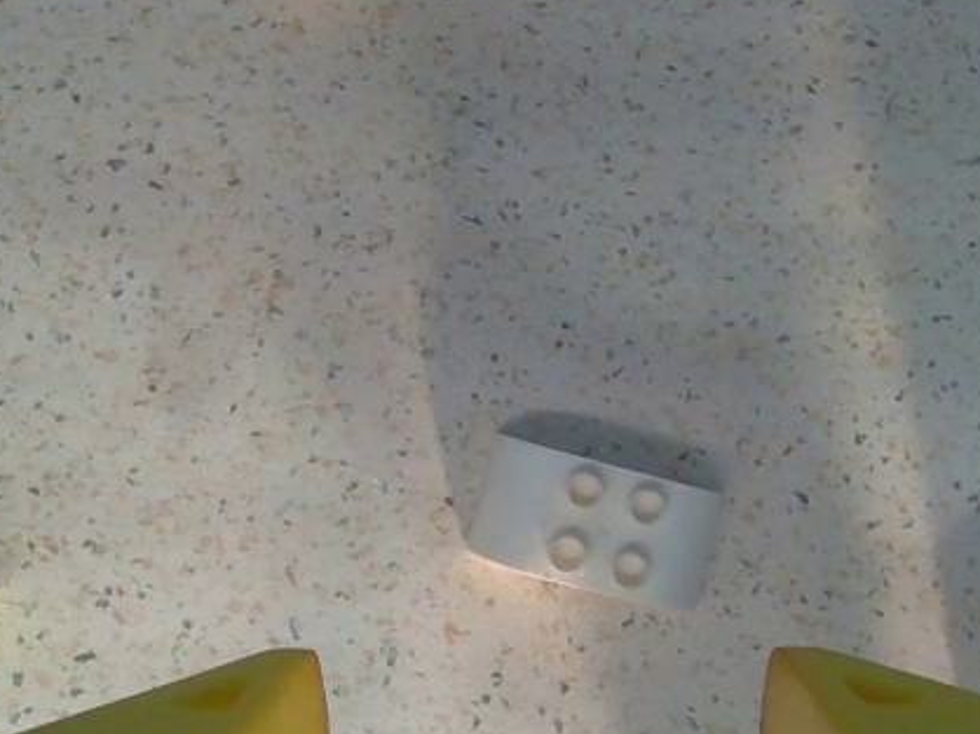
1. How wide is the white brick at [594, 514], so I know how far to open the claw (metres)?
roughly 0.031 metres
